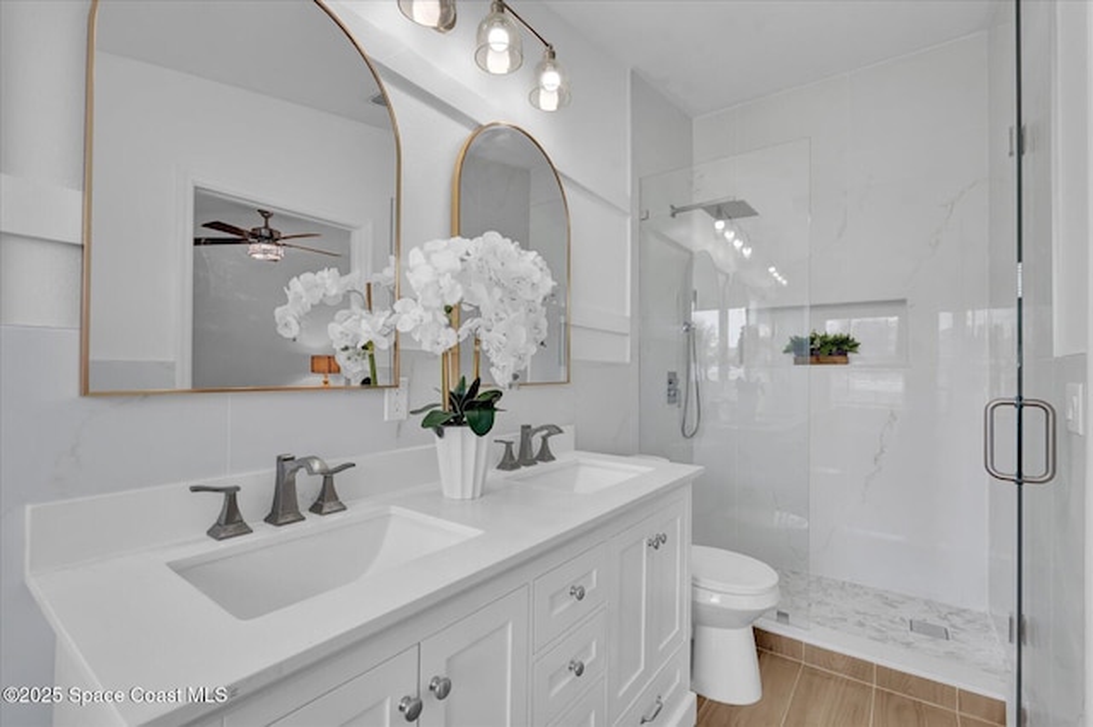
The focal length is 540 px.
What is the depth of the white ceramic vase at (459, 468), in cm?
137.4
